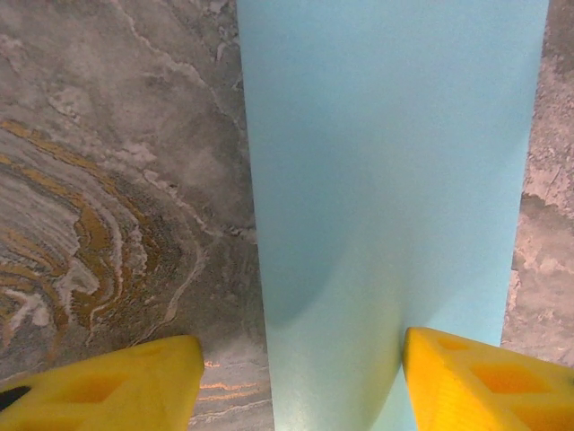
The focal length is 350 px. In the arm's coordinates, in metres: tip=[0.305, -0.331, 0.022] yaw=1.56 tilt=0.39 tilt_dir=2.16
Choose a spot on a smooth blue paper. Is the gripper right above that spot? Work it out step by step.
Smooth blue paper: pixel (389, 108)
Going straight down, the gripper lands at: (295, 347)
Offset right in the picture ≈ 0.023 m
Offset up in the picture ≈ 0.061 m
Picture right, in the arm's axes = (cos(yaw), sin(yaw)) = (cos(1.56), sin(1.56)) = (0.011, 1.000)
Picture up, in the arm's axes = (-sin(yaw), cos(yaw)) = (-1.000, 0.011)
Move = offset right × picture right + offset up × picture up = 0.023 × (0.011, 1.000) + 0.061 × (-1.000, 0.011) = (-0.061, 0.024) m
Goal = tip + move = (0.305, -0.331) + (-0.061, 0.024) = (0.244, -0.307) m
Length of the move = √((-0.061)² + 0.024²) = 0.066 m
Lined up (within 0.02 m)? 0.066 ≥ 0.02, so no
